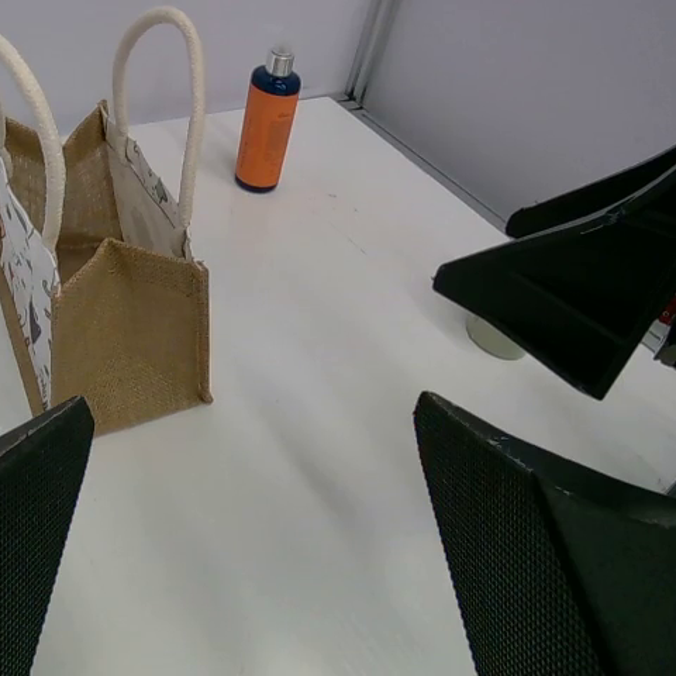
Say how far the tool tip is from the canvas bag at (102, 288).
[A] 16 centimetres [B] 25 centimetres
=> B
